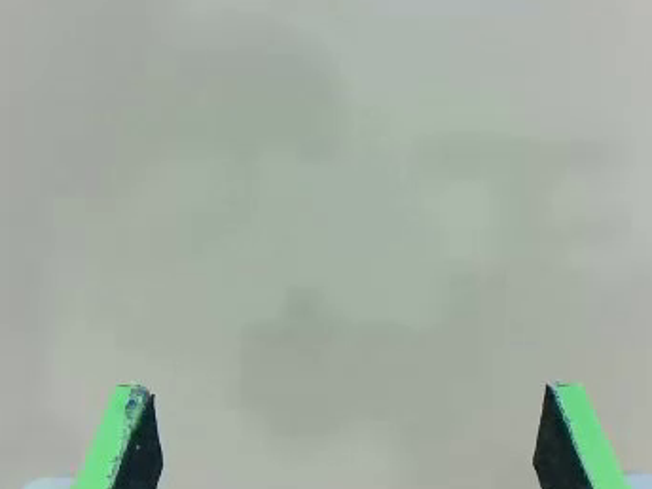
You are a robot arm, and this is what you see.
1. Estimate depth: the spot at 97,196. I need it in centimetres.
25.2 centimetres
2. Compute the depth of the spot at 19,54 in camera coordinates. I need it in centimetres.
24.9 centimetres
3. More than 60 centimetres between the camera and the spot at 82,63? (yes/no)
No
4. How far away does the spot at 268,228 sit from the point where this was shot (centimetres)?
26.1 centimetres
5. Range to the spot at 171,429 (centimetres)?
25.1 centimetres
